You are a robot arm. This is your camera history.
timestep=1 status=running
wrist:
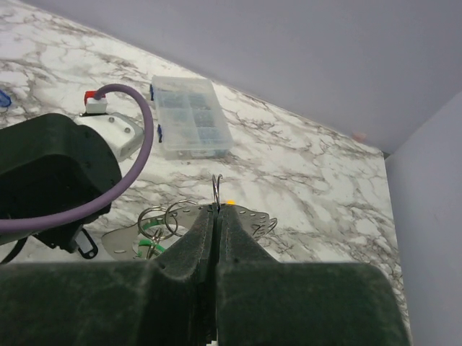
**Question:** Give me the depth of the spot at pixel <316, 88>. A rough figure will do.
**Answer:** Approx. 69 centimetres.

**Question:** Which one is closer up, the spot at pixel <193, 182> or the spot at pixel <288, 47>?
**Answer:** The spot at pixel <193, 182>.

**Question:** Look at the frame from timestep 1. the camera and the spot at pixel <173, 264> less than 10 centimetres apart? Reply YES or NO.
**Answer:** YES.

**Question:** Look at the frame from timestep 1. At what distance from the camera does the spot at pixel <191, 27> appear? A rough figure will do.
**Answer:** Approx. 65 centimetres.

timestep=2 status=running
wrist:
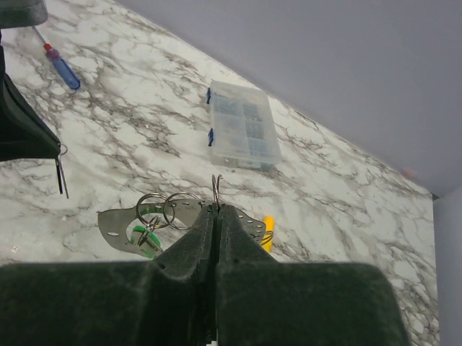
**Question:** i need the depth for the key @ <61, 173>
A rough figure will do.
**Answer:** Approx. 43 centimetres.

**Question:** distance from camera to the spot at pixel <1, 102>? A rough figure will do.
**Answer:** Approx. 17 centimetres.

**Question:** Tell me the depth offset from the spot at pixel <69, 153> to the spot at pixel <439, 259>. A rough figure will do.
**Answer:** Approx. 14 centimetres.

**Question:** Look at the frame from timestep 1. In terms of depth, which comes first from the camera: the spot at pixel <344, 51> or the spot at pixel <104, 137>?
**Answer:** The spot at pixel <104, 137>.

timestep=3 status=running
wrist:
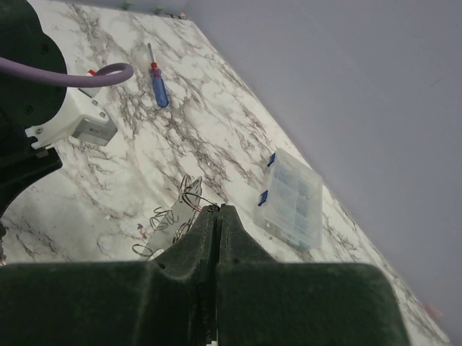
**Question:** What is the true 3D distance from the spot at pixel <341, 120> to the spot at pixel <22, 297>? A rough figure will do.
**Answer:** Approx. 73 centimetres.

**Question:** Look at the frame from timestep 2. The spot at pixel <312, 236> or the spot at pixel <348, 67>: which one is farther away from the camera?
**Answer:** The spot at pixel <348, 67>.

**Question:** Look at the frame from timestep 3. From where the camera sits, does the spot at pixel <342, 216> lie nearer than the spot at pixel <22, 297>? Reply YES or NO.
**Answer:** NO.

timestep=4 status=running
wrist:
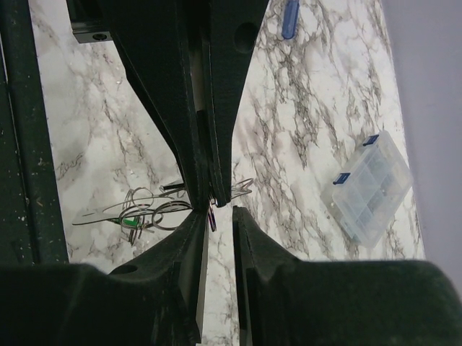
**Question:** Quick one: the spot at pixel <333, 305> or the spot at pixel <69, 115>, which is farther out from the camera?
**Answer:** The spot at pixel <69, 115>.

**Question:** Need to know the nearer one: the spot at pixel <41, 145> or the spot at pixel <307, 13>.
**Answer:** The spot at pixel <41, 145>.

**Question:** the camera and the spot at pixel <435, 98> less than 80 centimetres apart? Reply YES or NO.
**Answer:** YES.

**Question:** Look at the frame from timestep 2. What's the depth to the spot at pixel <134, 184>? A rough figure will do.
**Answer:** Approx. 46 centimetres.

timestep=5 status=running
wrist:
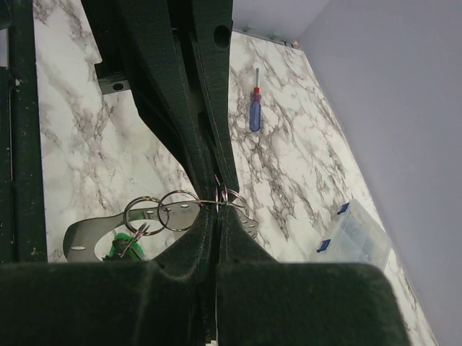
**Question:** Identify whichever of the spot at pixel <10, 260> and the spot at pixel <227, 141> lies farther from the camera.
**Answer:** The spot at pixel <10, 260>.

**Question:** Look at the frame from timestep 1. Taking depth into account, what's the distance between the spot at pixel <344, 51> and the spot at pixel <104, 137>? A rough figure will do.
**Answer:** Approx. 55 centimetres.

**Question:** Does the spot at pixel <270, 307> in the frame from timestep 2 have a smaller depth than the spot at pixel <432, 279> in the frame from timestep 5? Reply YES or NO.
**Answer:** YES.

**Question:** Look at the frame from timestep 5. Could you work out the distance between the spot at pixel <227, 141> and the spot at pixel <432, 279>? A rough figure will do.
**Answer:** Approx. 71 centimetres.

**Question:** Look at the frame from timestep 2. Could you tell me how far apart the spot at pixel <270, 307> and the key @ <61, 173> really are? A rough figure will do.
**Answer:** Approx. 48 centimetres.

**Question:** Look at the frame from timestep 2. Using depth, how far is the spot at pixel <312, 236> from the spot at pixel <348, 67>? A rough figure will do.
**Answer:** Approx. 38 centimetres.

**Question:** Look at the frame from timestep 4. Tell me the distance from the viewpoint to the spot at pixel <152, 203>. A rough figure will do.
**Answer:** Approx. 37 centimetres.

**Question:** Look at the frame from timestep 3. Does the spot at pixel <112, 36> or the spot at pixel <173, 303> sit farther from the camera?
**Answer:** The spot at pixel <112, 36>.

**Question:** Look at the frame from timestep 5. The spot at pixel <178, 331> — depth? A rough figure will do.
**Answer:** Approx. 5 centimetres.

